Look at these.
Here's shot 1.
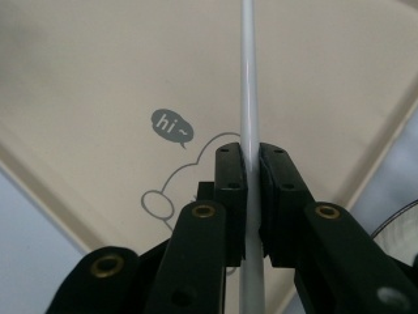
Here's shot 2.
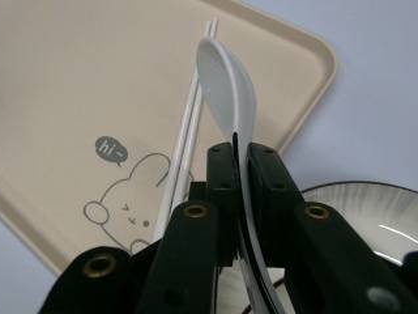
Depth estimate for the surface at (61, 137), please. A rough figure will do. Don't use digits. twenty-four centimetres
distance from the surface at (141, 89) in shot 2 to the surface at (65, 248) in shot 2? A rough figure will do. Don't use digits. fourteen centimetres
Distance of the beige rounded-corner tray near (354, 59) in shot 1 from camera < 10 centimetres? no
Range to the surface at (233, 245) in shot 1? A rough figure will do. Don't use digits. eight centimetres
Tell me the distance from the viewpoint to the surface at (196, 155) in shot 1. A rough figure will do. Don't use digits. eighteen centimetres
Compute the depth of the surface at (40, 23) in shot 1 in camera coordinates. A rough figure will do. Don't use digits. twenty-three centimetres
